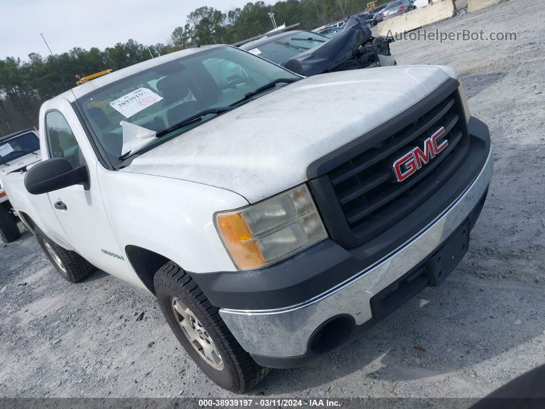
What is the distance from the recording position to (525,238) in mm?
2865

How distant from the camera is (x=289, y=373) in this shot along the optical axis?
8.04 feet

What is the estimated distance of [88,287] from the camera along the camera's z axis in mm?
4484

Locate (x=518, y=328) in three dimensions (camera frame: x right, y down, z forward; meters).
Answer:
(1.24, 0.63, 2.20)

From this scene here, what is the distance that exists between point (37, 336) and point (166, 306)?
2.08 meters

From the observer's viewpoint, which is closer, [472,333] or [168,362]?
[472,333]

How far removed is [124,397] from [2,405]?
1049mm

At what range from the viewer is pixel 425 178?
2170 millimetres

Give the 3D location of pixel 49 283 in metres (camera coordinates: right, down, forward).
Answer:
(-2.55, 0.91, 4.98)

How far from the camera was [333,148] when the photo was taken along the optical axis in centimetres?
185

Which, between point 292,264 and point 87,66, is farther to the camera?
point 87,66

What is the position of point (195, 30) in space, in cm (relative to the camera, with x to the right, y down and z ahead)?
(-1261, -2839, 7088)

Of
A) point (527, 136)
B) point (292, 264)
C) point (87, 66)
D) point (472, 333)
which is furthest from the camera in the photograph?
point (87, 66)

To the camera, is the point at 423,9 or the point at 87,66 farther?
the point at 87,66

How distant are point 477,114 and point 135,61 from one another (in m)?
24.1

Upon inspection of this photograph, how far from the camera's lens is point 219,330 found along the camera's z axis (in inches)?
80.8

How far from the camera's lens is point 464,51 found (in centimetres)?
925

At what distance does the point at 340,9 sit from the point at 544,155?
259 ft

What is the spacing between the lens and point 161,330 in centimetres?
325

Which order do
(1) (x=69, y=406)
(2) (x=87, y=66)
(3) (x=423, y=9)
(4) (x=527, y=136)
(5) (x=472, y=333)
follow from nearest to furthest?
(5) (x=472, y=333) < (1) (x=69, y=406) < (4) (x=527, y=136) < (3) (x=423, y=9) < (2) (x=87, y=66)

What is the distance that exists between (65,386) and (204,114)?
6.80 feet

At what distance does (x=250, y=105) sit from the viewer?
284 centimetres

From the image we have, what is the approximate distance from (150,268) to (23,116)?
35198 mm
